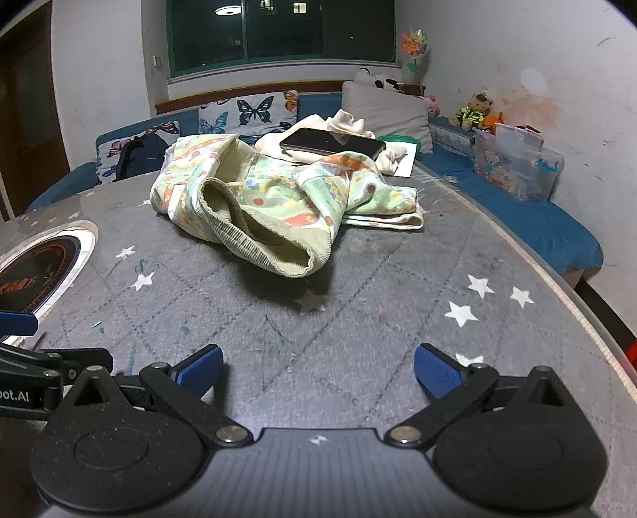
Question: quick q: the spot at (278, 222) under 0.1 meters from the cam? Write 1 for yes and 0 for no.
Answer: 0

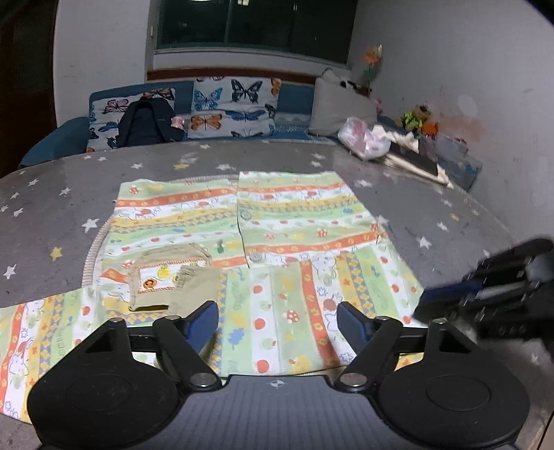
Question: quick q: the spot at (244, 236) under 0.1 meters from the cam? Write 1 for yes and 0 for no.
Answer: 0

